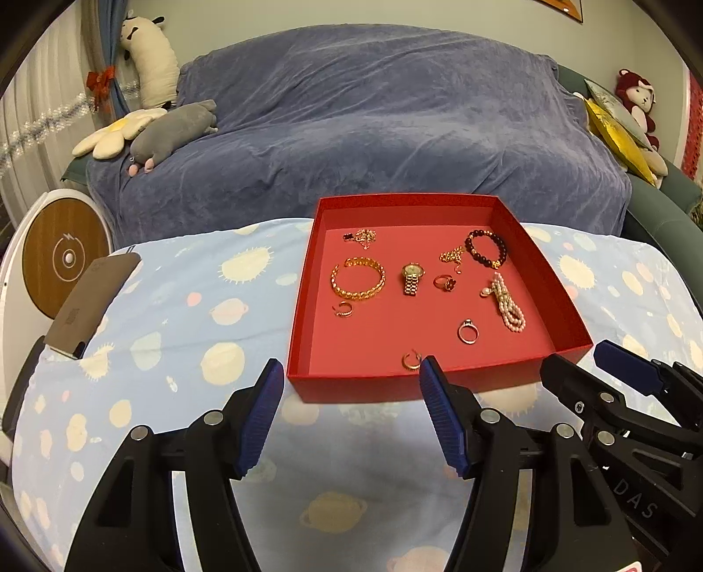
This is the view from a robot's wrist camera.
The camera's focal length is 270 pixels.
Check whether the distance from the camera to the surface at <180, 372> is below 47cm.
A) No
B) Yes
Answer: B
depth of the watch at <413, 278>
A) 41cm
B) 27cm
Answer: B
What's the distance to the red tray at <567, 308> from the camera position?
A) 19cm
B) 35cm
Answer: A
